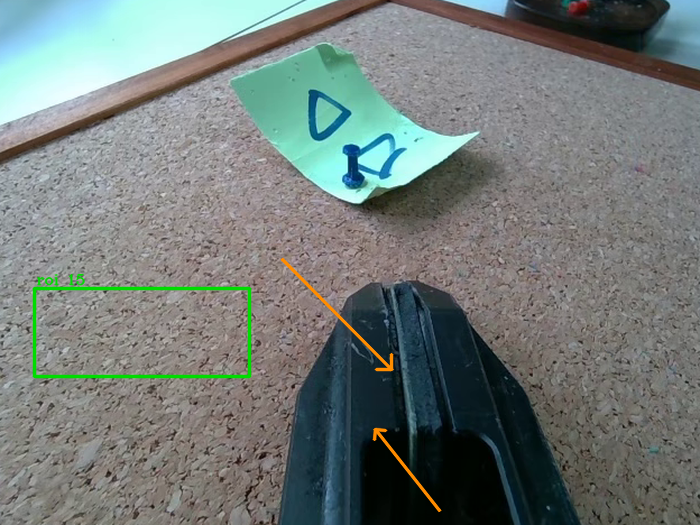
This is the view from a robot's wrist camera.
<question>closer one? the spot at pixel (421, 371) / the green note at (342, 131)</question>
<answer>the spot at pixel (421, 371)</answer>
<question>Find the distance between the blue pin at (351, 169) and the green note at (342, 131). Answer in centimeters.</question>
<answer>2.7 cm</answer>
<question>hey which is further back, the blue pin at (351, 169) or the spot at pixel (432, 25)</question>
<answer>the spot at pixel (432, 25)</answer>
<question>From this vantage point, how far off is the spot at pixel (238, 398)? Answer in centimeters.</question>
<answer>9.5 cm</answer>
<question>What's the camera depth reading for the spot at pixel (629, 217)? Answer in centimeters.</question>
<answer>13.8 cm</answer>
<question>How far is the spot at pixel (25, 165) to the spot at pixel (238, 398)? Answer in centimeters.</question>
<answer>12.0 cm</answer>
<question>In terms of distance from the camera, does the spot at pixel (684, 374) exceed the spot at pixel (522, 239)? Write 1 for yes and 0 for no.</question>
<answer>0</answer>
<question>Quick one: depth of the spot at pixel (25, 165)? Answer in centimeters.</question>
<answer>14.9 cm</answer>
